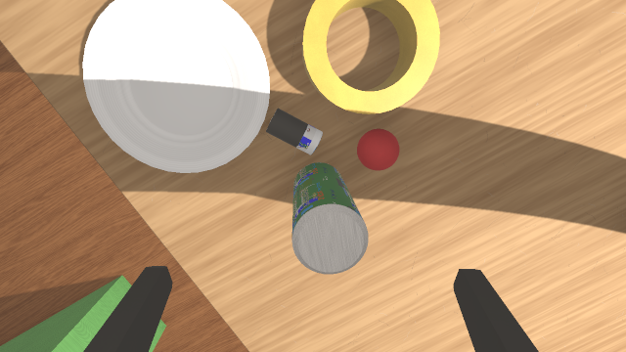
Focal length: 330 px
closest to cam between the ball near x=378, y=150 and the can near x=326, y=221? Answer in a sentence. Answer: Between the ball near x=378, y=150 and the can near x=326, y=221, the one more in the foreground is the can.
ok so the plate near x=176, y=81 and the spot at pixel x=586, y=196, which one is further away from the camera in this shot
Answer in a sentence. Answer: Between the spot at pixel x=586, y=196 and the plate near x=176, y=81, the one that lies farther from the camera is the spot at pixel x=586, y=196.
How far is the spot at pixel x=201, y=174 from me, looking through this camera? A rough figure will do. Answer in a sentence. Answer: The spot at pixel x=201, y=174 has a depth from the camera of 0.34 m.
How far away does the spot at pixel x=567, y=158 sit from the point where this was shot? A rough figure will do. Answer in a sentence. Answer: The distance between the lens and the spot at pixel x=567, y=158 is 0.36 m.
